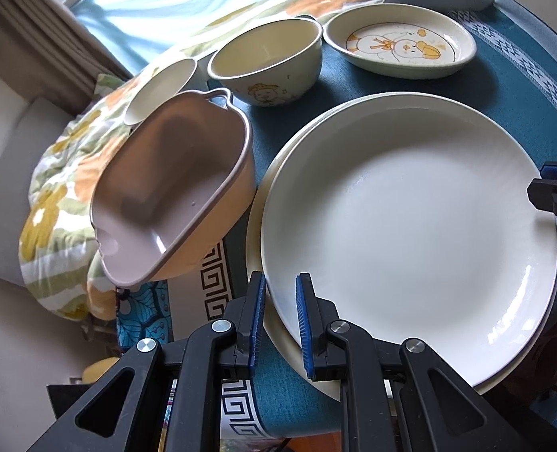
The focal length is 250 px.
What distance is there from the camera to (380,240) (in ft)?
0.439

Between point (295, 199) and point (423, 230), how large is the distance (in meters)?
0.079

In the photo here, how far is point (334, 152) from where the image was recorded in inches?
5.85

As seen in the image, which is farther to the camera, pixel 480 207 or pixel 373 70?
pixel 373 70

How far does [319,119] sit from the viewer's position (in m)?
0.149

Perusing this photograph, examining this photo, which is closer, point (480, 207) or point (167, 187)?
point (480, 207)

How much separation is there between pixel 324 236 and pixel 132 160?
186 millimetres

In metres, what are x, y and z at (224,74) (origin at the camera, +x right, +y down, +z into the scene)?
(-0.053, -0.148, 0.203)

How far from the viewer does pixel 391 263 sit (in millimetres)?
128

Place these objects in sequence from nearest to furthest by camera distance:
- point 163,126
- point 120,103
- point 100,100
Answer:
point 163,126 → point 120,103 → point 100,100

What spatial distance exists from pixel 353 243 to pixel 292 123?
0.120m

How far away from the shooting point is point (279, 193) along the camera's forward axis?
141mm

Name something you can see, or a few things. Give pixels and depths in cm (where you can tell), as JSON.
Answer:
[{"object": "cream bowl", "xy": [267, 65]}, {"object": "pink dish", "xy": [177, 197], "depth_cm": 21.4}, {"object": "big white plate", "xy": [409, 229], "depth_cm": 13.0}, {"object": "flowery blanket", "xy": [61, 197]}, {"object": "duck plate", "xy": [401, 47], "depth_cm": 19.0}]

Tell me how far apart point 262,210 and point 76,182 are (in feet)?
2.488

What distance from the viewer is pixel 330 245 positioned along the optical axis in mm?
140

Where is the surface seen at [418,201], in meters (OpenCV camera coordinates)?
(0.086, -0.015, 0.133)

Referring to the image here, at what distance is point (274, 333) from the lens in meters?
0.110

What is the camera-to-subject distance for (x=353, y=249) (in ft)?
0.449
